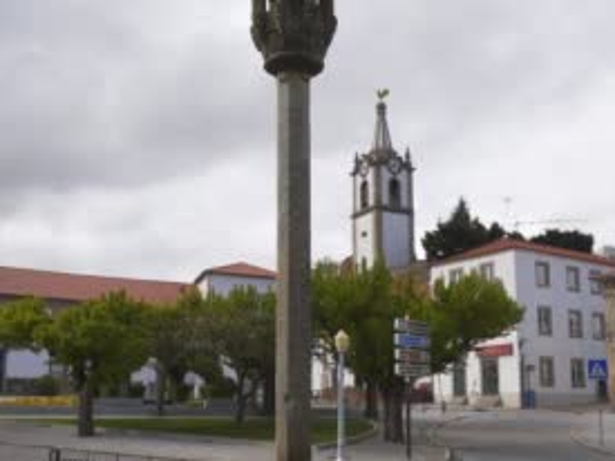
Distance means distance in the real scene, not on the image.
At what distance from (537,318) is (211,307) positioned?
22.8 metres

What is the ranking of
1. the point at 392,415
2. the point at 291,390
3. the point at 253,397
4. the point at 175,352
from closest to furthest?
the point at 291,390 < the point at 392,415 < the point at 175,352 < the point at 253,397

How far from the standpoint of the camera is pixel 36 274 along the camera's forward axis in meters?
64.9

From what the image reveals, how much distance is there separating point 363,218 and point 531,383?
64.9 feet

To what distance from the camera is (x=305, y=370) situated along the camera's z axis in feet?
28.1

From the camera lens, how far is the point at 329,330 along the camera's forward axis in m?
28.3

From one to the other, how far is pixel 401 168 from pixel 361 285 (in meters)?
34.2

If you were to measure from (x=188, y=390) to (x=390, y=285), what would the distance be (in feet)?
96.6

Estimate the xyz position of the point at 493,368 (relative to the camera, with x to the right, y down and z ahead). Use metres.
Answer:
(11.05, 8.21, 47.53)

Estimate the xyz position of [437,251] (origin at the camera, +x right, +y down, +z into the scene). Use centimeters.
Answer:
(1106, 185, 6865)

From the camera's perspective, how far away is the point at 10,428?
29.7m

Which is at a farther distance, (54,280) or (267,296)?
(54,280)

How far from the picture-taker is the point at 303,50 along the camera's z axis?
940 cm

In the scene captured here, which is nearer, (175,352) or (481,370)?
(175,352)

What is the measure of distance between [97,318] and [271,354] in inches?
260

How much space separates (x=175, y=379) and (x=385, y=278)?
824 inches

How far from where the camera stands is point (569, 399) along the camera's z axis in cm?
4767

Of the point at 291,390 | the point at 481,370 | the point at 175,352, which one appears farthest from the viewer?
the point at 481,370

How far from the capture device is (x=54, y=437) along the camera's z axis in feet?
87.7

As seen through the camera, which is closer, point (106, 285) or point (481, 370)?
point (481, 370)

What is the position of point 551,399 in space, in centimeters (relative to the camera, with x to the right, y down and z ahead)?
(1438, 997, 4694)

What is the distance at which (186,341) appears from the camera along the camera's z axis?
103 ft

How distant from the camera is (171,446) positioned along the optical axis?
24.4m
